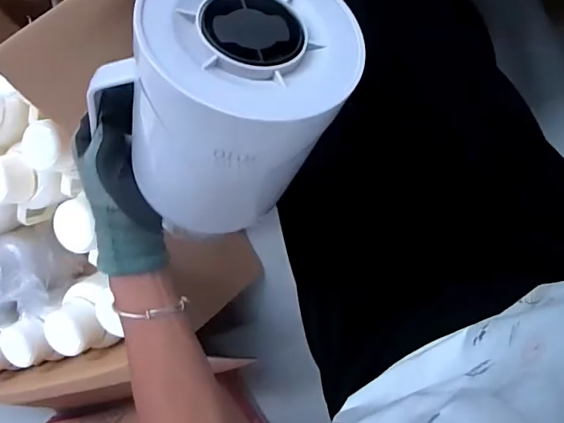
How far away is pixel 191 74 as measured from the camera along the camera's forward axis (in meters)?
0.228

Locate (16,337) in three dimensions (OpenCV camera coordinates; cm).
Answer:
(-44.4, 23.8, 75.0)

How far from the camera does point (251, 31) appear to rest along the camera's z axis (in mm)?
252

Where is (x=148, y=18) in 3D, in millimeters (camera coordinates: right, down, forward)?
(-67, -98, 232)

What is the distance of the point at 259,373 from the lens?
93.5cm

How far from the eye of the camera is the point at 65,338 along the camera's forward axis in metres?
0.709

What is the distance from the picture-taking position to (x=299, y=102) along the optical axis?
0.794 feet

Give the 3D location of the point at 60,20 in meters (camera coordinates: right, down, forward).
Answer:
(-0.214, -0.184, 0.420)

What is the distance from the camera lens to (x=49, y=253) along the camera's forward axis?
831 millimetres

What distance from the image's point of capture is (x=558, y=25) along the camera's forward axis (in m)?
0.664

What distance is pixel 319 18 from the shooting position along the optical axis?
26.7 centimetres

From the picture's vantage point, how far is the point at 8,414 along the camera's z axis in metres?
1.642
